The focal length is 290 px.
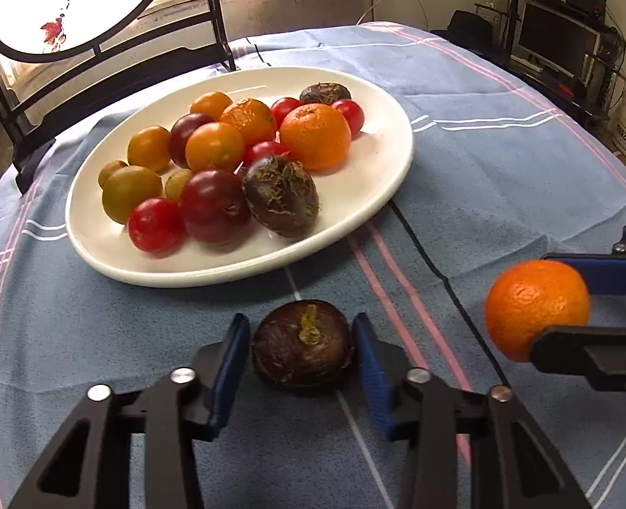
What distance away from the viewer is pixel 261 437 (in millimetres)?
98

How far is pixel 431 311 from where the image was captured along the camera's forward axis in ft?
0.427

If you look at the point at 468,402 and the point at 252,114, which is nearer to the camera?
the point at 468,402

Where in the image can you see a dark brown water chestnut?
[302,348]

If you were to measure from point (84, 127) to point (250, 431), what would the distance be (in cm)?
45.5

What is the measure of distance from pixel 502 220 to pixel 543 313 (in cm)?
10.1

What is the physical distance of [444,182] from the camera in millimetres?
182

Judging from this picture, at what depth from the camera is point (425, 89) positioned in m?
0.287

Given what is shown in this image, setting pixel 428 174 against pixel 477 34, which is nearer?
pixel 428 174

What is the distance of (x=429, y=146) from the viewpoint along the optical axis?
210mm

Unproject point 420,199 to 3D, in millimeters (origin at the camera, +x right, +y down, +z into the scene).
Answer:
(67, -34, 168)

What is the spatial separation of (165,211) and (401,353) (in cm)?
12.8

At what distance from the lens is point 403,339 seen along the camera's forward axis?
12.2 centimetres

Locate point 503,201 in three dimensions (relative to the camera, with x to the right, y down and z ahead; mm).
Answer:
(136, -37, 170)

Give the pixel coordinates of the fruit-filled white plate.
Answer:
[379, 185]

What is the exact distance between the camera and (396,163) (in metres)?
0.145

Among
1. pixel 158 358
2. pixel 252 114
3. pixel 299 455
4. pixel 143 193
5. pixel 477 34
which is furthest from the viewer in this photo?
pixel 477 34

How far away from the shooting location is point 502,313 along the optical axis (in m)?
0.079

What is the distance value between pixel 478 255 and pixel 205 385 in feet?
0.489
